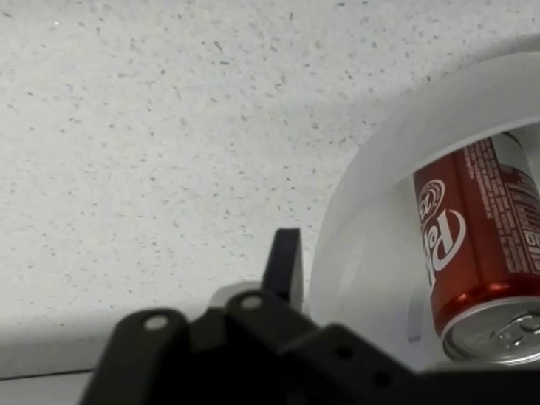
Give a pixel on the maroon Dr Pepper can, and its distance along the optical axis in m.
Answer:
(488, 244), 0.203 m

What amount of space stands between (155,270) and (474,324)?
224 mm

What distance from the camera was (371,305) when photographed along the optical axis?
299mm

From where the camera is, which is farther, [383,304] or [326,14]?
[383,304]

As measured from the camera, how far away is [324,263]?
0.21 m

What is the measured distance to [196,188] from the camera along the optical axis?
0.31m

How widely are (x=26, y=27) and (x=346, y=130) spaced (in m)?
0.15

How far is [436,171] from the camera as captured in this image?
0.24m

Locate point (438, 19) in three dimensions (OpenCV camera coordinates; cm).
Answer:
(7.2, -7.8, 22.1)

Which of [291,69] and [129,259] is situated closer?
[291,69]

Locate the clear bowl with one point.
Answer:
[371, 171]

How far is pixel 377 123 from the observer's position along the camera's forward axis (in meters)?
0.26

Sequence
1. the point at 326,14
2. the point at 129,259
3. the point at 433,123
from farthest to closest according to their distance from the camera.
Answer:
the point at 129,259 > the point at 326,14 > the point at 433,123

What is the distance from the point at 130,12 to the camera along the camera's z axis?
0.762ft

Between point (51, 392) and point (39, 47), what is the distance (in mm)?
321

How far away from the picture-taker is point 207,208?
0.32 metres

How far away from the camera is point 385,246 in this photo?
29.9 cm

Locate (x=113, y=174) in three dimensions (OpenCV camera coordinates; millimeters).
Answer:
(-83, -15, 304)

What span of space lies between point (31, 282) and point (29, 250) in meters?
0.04
